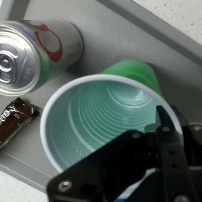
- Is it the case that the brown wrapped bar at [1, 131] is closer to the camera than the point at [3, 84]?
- no
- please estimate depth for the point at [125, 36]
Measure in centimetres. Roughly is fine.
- 25 cm
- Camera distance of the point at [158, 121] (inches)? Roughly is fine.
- 6 in
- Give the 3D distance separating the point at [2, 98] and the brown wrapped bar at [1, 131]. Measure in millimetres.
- 45 mm
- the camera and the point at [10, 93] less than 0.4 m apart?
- yes
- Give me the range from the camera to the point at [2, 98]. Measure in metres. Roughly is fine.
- 0.31 m
